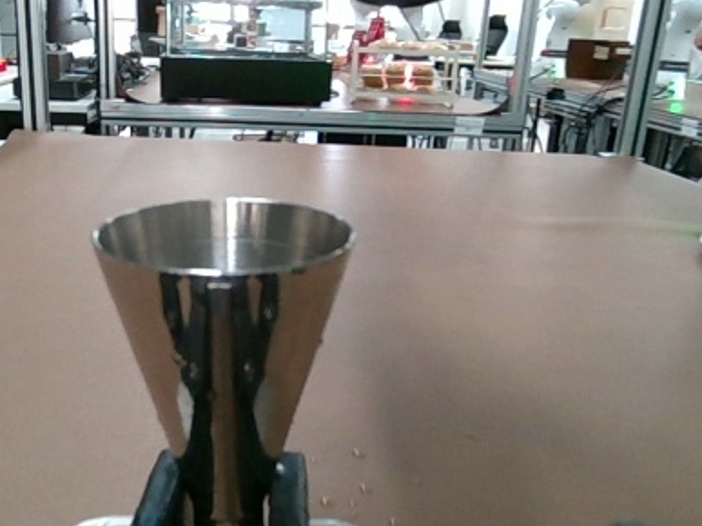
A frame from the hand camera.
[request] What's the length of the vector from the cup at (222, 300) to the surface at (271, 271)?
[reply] 0.8 centimeters
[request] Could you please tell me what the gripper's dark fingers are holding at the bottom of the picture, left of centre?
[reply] A shiny, cone-shaped metal cup
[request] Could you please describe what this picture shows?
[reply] A robot's gripper holds a shiny, cone-shaped metal cup above a brown-covered table, with metal-framed workstations and equipment in the background.
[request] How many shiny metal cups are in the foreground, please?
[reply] One metal cup
